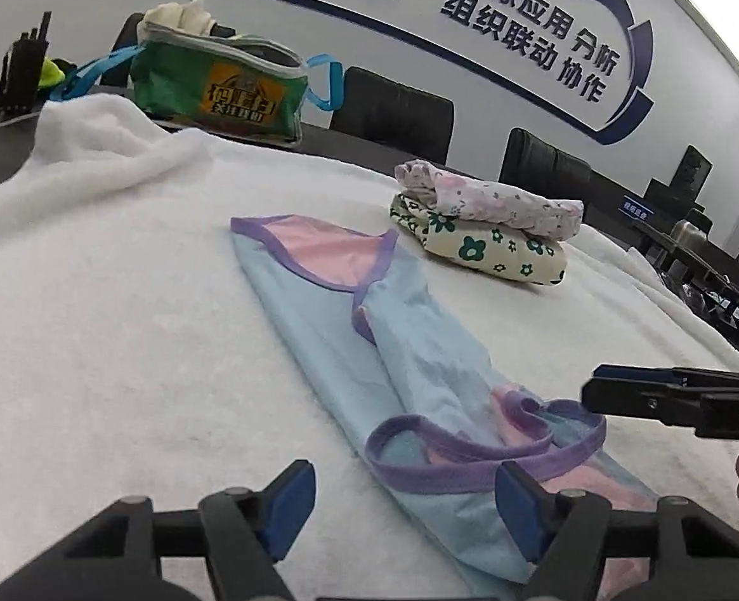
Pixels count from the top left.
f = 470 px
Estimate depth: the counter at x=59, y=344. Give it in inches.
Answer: It's about 7.5 inches away.
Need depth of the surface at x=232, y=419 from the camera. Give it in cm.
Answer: I'd estimate 19.4 centimetres.
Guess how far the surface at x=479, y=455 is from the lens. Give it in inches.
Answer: The depth is 7.4 inches.
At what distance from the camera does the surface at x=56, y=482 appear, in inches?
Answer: 5.2 inches, roughly.
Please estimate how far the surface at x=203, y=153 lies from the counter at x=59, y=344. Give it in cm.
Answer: 35.9 centimetres
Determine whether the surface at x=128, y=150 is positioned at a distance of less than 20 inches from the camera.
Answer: yes
